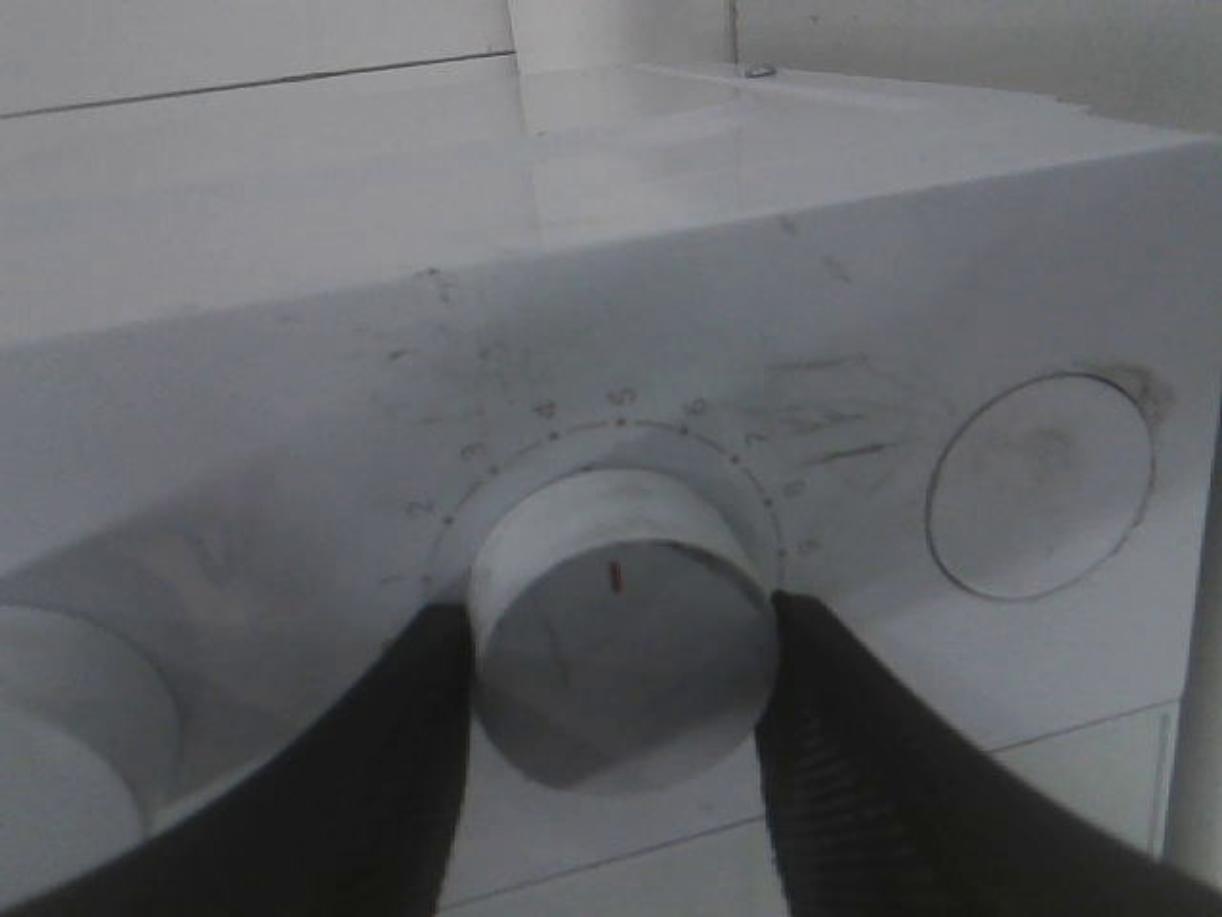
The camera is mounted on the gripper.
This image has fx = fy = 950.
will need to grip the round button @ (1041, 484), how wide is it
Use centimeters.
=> Approx. 3.5 cm
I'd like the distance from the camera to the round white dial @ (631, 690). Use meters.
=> Approx. 0.109 m
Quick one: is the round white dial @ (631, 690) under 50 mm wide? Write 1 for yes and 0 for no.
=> 1
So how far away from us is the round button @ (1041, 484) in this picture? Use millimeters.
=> Approx. 136 mm
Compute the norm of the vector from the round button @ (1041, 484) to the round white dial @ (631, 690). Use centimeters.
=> Approx. 6.8 cm
